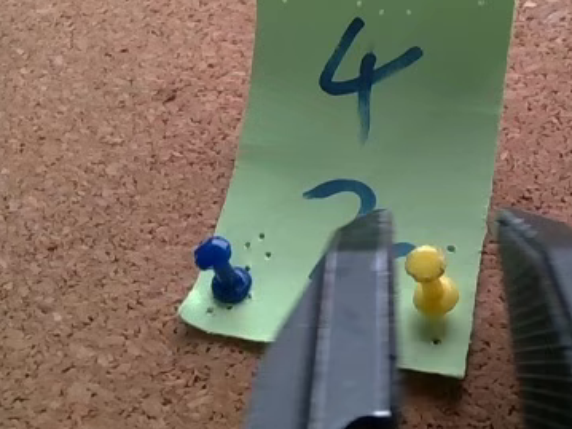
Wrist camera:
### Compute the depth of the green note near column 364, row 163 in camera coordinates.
4.9 inches

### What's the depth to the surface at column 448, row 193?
4.6 inches

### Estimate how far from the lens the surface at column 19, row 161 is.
5.8 inches

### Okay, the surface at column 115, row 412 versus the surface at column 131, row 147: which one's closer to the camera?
the surface at column 115, row 412

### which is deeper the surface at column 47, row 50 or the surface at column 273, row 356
the surface at column 47, row 50

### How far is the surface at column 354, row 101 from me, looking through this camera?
4.9 inches

